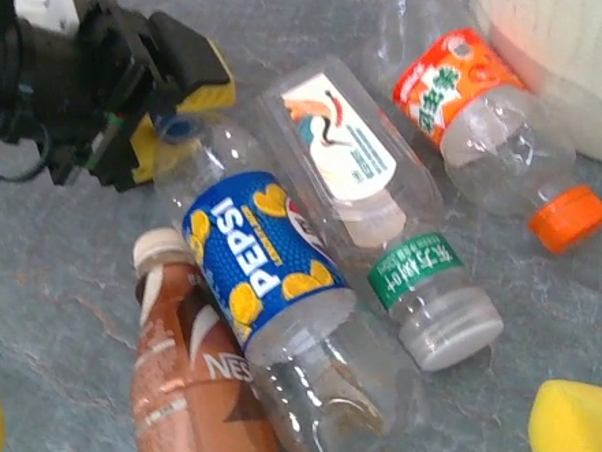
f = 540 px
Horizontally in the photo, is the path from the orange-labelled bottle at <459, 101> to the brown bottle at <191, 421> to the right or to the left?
left
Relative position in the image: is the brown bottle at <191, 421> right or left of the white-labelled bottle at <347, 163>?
left
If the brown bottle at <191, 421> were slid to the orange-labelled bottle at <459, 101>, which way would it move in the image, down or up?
up
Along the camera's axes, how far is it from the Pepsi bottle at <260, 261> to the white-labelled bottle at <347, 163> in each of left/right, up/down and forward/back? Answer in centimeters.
4.0 to the right, 4.5 up, 1.0 forward
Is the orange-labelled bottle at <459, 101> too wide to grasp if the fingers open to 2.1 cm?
Yes.
